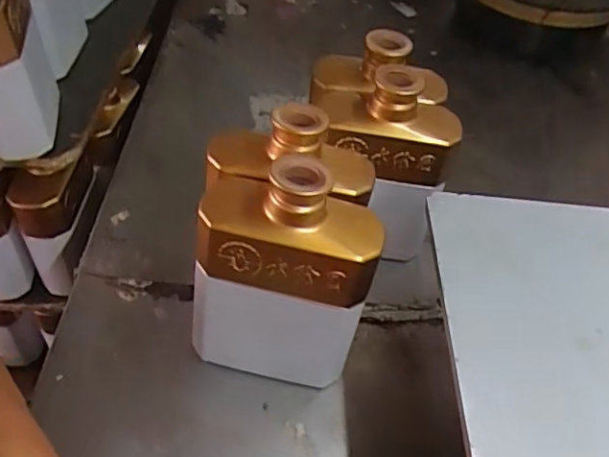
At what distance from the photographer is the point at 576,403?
433 mm

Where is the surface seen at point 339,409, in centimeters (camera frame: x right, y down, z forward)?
(2.6, 13.1, 42.4)

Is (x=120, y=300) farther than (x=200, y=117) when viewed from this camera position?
No

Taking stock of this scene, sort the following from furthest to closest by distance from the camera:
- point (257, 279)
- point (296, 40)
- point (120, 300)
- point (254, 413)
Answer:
point (296, 40) → point (120, 300) → point (254, 413) → point (257, 279)

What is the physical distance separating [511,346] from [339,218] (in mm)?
181

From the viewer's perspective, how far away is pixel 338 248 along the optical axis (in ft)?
1.116

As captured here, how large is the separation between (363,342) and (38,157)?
33.3 centimetres

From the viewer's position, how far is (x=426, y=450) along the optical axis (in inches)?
16.70

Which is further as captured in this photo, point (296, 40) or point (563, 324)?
point (296, 40)

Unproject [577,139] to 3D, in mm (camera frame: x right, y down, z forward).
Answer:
(436, -141, 930)

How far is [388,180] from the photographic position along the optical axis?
1.534ft

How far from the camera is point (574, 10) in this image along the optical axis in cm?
74.2

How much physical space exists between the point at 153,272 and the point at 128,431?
0.139 meters

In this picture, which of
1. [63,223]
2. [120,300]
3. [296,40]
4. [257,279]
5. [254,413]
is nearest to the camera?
[257,279]

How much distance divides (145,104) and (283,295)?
1.259 ft

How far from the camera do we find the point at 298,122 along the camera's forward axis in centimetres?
38.7

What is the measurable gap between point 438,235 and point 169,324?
21.5cm

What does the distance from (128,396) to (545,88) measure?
708 mm

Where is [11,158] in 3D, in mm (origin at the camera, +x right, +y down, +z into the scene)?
(-265, -63, 532)

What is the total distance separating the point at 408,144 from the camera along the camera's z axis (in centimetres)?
43.3

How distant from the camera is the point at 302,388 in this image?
42.3 centimetres

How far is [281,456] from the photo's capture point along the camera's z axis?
1.271 ft

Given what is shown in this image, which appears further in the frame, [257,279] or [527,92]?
[527,92]
